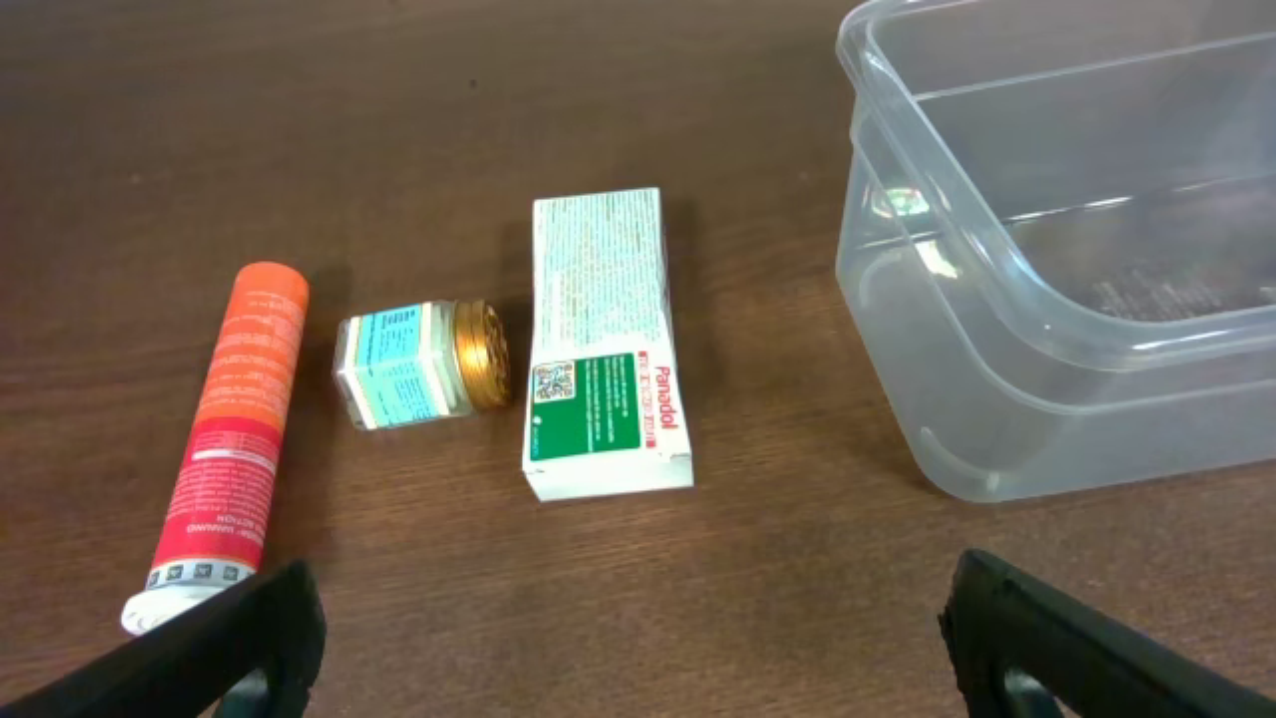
From end to end, how long is the small jar in millimeters?
Answer:
56 mm.
What width must the gripper clear to close on the white-and-green carton in millimeters?
Answer:
46 mm.
Would you mind estimating how wide the small jar is in millimeters?
Answer:
39 mm.
